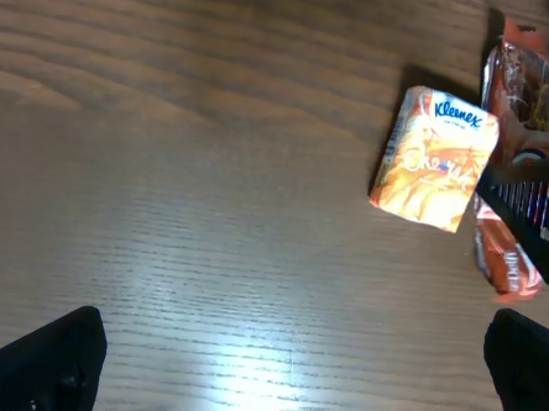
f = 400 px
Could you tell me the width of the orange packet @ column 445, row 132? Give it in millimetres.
~55mm.

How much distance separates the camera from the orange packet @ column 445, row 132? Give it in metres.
~0.226m.

